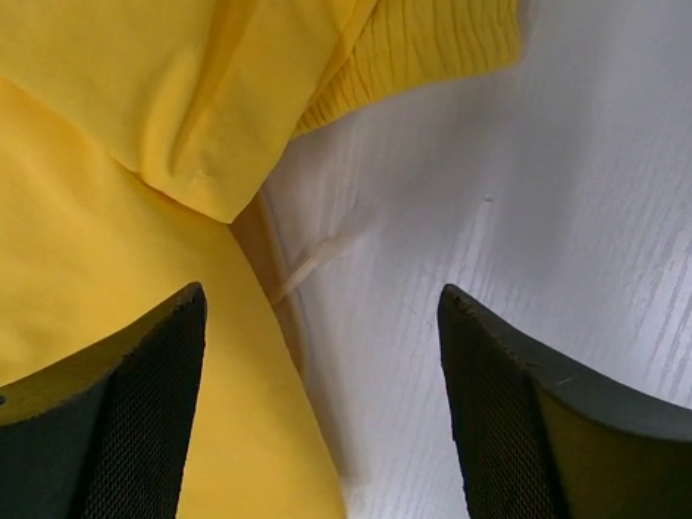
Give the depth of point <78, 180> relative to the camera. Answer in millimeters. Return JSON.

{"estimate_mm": 183}

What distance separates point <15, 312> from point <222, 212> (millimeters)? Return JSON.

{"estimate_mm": 97}

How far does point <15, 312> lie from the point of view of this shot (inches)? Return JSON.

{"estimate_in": 8.3}

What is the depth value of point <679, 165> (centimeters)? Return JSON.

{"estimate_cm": 19.1}

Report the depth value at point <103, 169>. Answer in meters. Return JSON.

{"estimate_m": 0.178}

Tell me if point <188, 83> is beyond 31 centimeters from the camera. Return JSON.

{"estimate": false}

